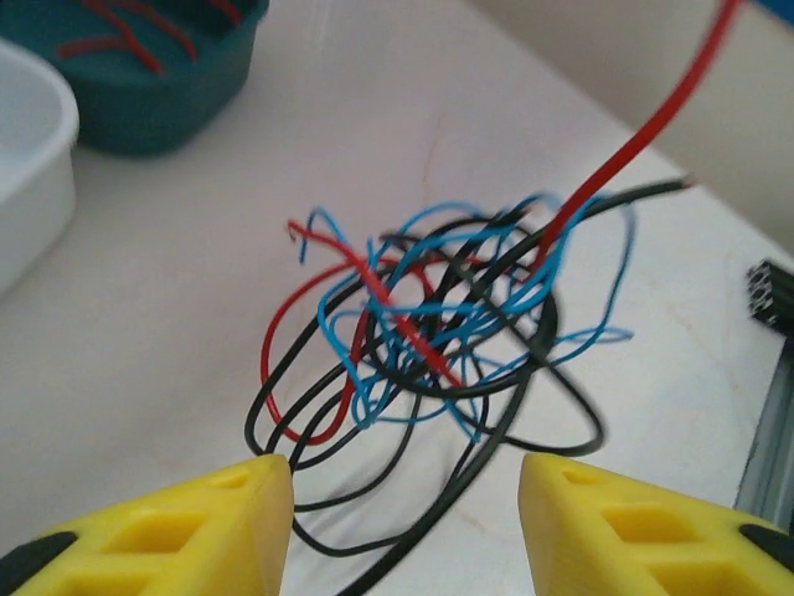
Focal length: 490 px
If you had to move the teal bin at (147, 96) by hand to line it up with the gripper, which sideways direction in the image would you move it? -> right
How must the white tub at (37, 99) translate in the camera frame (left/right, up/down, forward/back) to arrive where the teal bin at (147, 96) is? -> right by 4.1 centimeters, then up by 1.0 centimeters, then forward by 1.9 centimeters
